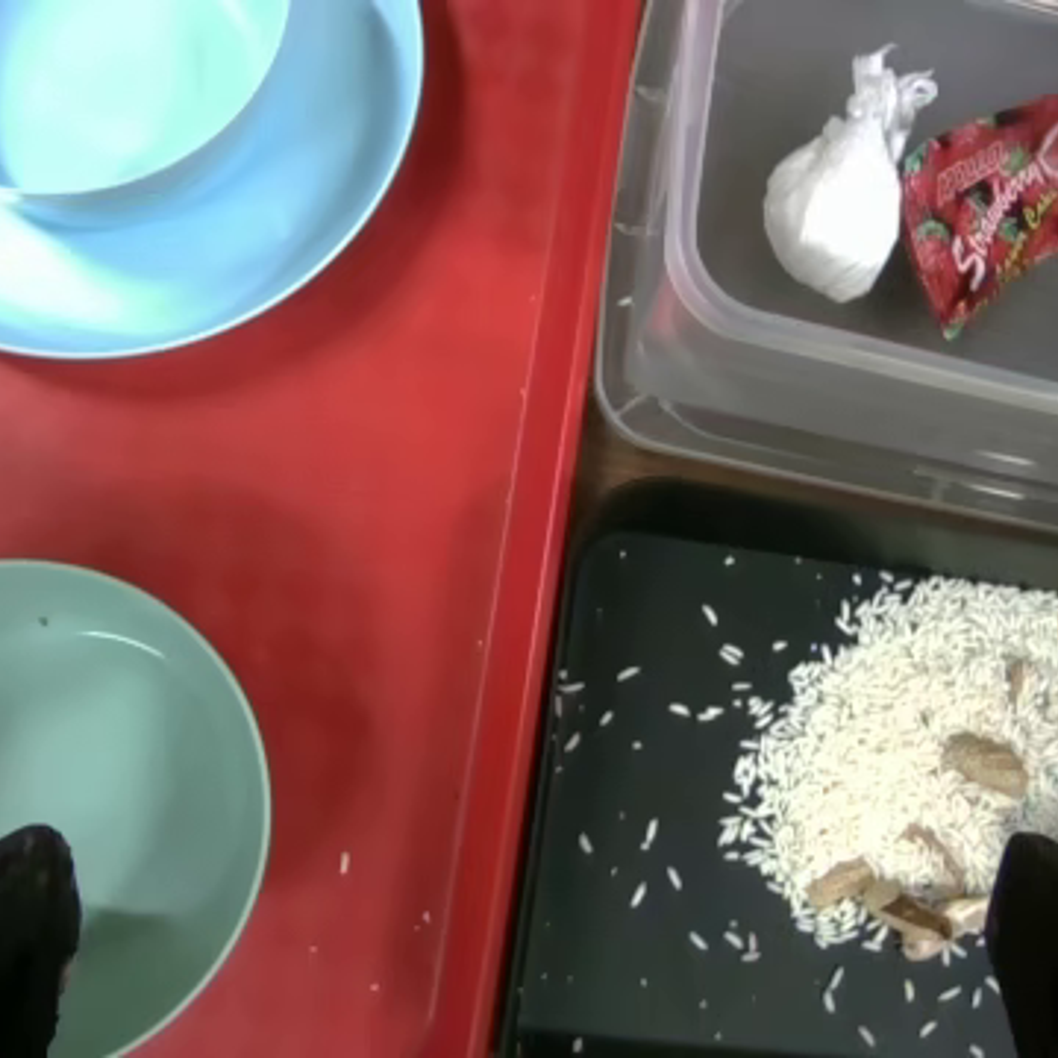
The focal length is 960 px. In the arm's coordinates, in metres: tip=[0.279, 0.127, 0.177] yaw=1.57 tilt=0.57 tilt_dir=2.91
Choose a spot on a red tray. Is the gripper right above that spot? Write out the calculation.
Red tray: pixel (310, 471)
Where the gripper would land: (442, 724)
Offset right in the image: about -0.040 m
Offset up in the image: about 0.074 m
Image right, in the arm's axes = (cos(yaw), sin(yaw)) = (cos(1.57), sin(1.57)) = (0.001, 1.000)
Image up, in the arm's axes = (-sin(yaw), cos(yaw)) = (-1.000, 0.001)
Move = offset right * image right + offset up * image up = -0.040 * (0.001, 1.000) + 0.074 * (-1.000, 0.001) = (-0.074, -0.040) m
Target = tip + move = (0.279, 0.127) + (-0.074, -0.040) = (0.205, 0.087) m
Distance to move = sqrt((-0.074)^2 + (-0.040)^2) = 0.084 m
Lined up (within 0.02 m)? 0.084 >= 0.02, so no
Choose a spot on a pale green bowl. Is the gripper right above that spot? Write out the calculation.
Pale green bowl: pixel (16, 700)
Where the gripper would land: (442, 724)
Offset right in the image: about -0.117 m
Offset up in the image: about 0.007 m
Image right, in the arm's axes = (cos(yaw), sin(yaw)) = (cos(1.57), sin(1.57)) = (0.001, 1.000)
Image up, in the arm's axes = (-sin(yaw), cos(yaw)) = (-1.000, 0.001)
Move = offset right * image right + offset up * image up = -0.117 * (0.001, 1.000) + 0.007 * (-1.000, 0.001) = (-0.007, -0.117) m
Target = tip + move = (0.279, 0.127) + (-0.007, -0.117) = (0.272, 0.010) m
Distance to move = sqrt((-0.007)^2 + (-0.117)^2) = 0.117 m
Lined up (within 0.02 m)? 0.117 >= 0.02, so no
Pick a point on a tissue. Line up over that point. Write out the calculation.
Tissue: pixel (830, 204)
Where the gripper would land: (442, 724)
Offset right in the image: about 0.105 m
Offset up in the image: about 0.146 m
Image right, in the arm's axes = (cos(yaw), sin(yaw)) = (cos(1.57), sin(1.57)) = (0.001, 1.000)
Image up, in the arm's axes = (-sin(yaw), cos(yaw)) = (-1.000, 0.001)
Move = offset right * image right + offset up * image up = 0.105 * (0.001, 1.000) + 0.146 * (-1.000, 0.001) = (-0.146, 0.105) m
Target = tip + move = (0.279, 0.127) + (-0.146, 0.105) = (0.133, 0.232) m
Distance to move = sqrt((-0.146)^2 + 0.105^2) = 0.180 m
Lined up before moving (within 0.02 m)? 0.180 >= 0.02, so no
